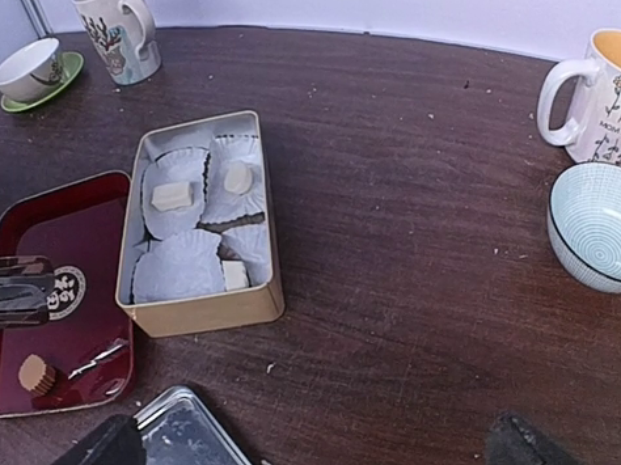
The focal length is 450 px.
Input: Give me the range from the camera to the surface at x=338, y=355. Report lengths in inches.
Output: 11.9 in
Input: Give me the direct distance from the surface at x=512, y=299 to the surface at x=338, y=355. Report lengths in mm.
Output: 137 mm
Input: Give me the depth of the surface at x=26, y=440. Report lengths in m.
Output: 0.275 m
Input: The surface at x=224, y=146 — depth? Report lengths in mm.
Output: 412 mm
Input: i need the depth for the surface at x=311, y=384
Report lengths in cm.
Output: 29.2 cm
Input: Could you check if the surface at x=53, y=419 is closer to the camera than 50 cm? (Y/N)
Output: Y
